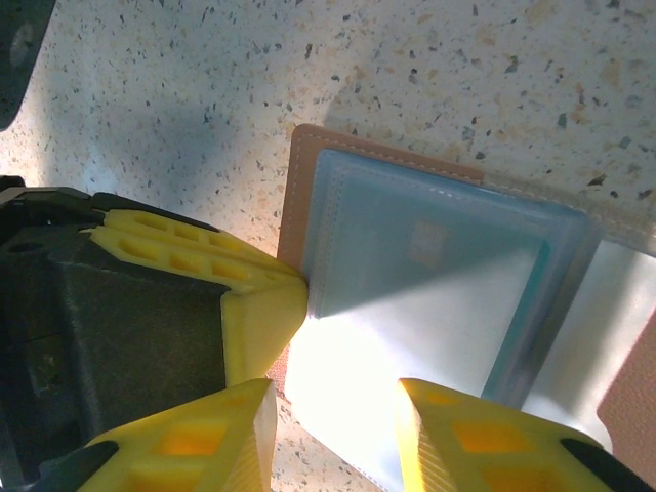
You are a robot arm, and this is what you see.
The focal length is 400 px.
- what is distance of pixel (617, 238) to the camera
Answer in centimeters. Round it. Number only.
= 9
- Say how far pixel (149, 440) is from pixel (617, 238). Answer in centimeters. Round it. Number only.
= 10
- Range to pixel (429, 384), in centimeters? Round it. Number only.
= 8
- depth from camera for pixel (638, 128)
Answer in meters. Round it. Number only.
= 0.08
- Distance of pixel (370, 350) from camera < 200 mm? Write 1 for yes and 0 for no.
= 1
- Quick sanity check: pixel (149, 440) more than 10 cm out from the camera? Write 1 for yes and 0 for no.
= 0
